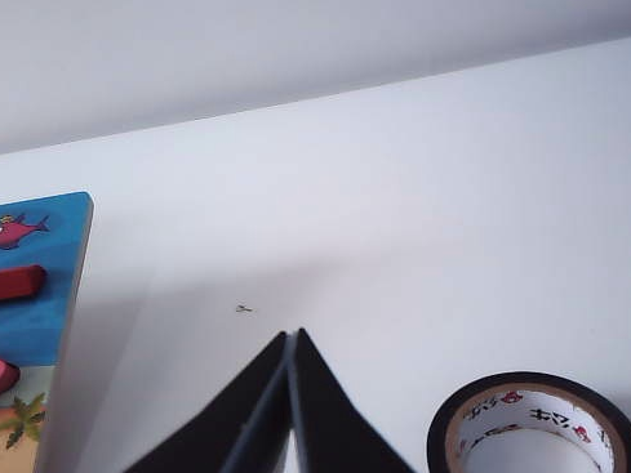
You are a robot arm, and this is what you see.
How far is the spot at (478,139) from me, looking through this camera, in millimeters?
415 mm.
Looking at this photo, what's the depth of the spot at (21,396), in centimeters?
22.9 cm.
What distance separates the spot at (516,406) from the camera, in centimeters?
20.5 cm.
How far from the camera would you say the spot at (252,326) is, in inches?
11.3 in.
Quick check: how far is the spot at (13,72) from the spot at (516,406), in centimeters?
53.7 cm.
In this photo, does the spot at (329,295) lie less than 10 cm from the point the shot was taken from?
No.
